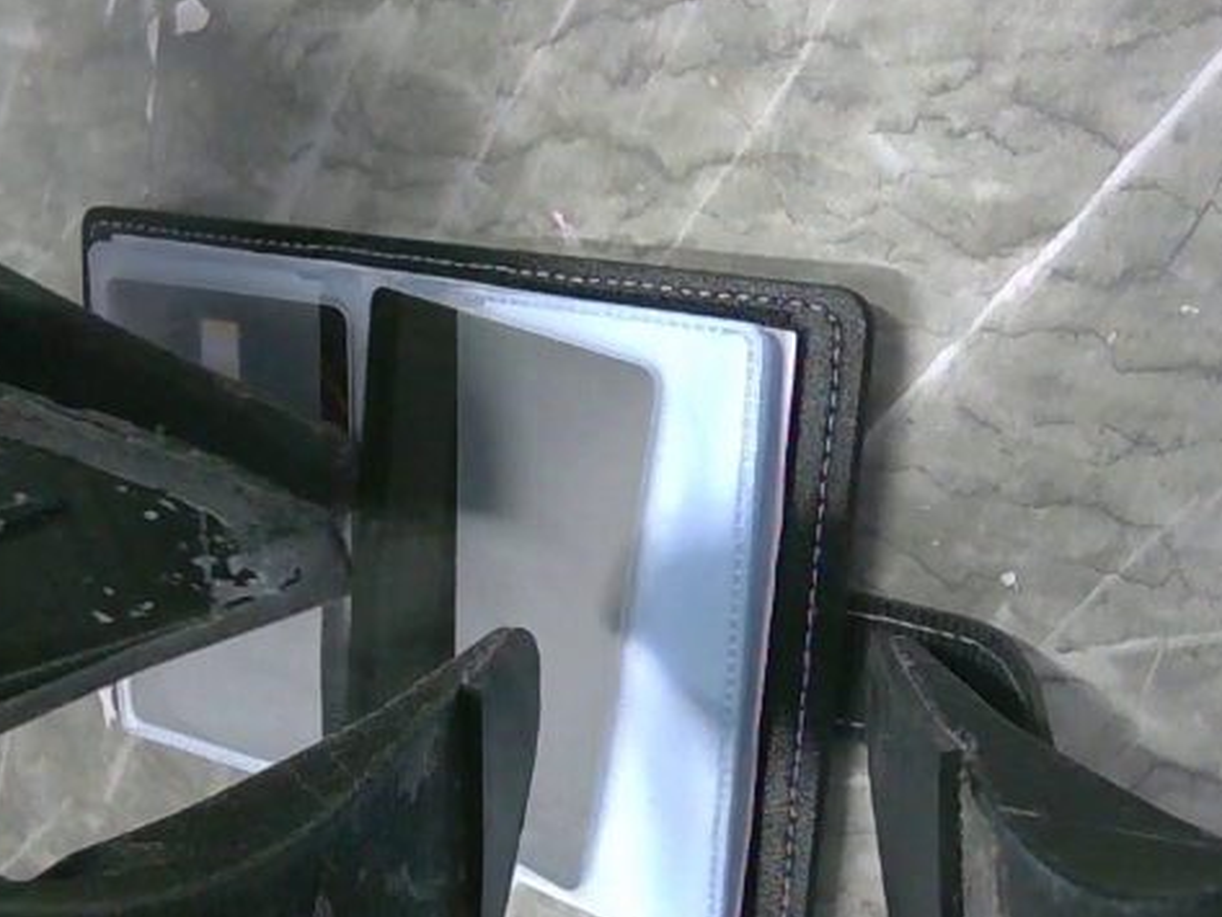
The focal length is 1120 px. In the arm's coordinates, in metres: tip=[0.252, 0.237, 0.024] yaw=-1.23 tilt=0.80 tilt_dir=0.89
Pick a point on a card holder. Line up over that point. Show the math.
Card holder: pixel (574, 298)
Going straight down, the gripper lands at: (721, 647)
Offset right in the image: about -0.023 m
Offset up in the image: about 0.048 m
Image right, in the arm's axes = (cos(yaw), sin(yaw)) = (cos(-1.23), sin(-1.23)) = (0.334, -0.942)
Image up, in the arm's axes = (-sin(yaw), cos(yaw)) = (0.942, 0.334)
Move = offset right * image right + offset up * image up = -0.023 * (0.334, -0.942) + 0.048 * (0.942, 0.334) = (0.038, 0.038) m
Goal = tip + move = (0.252, 0.237) + (0.038, 0.038) = (0.290, 0.275) m
Length of the move = sqrt(0.038^2 + 0.038^2) = 0.054 m
Lined up before moving (within 0.02 m)? 0.054 >= 0.02, so no
